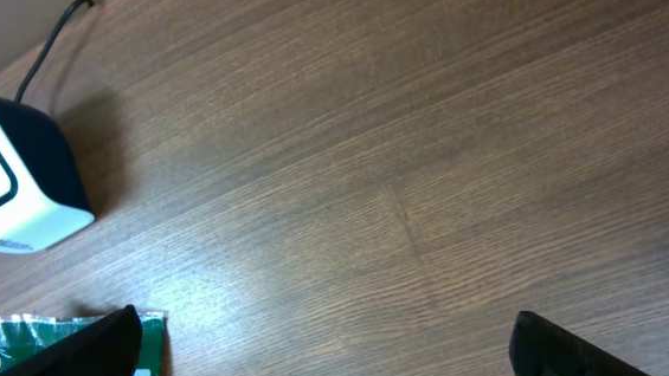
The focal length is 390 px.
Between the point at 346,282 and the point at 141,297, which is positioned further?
the point at 141,297

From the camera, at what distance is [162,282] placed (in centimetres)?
32.4

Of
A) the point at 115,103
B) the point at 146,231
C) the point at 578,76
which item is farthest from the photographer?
the point at 115,103

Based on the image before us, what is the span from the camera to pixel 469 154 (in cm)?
27.6

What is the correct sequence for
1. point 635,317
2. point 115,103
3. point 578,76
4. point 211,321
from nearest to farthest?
point 635,317, point 578,76, point 211,321, point 115,103

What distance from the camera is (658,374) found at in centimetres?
23.6

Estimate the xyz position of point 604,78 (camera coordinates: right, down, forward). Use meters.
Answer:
(0.181, -0.074, 0.260)

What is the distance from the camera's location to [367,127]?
29.5cm

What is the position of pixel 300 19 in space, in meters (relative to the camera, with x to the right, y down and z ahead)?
(-0.029, -0.140, 0.318)

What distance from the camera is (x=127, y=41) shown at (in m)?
0.359

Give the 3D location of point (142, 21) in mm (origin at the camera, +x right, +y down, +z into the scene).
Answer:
(-182, -158, 357)

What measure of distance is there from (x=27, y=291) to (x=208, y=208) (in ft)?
0.687

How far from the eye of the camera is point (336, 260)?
0.952 feet

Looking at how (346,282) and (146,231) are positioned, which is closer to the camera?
(346,282)

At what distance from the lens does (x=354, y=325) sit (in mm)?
282

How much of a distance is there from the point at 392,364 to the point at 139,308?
218mm

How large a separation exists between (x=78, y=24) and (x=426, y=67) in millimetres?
346

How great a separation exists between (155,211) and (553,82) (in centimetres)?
32.9

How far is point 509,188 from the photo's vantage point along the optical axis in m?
0.267

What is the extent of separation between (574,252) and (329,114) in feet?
0.645

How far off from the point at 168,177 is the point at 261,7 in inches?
6.62

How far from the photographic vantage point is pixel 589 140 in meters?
0.258

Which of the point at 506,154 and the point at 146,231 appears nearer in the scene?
the point at 506,154
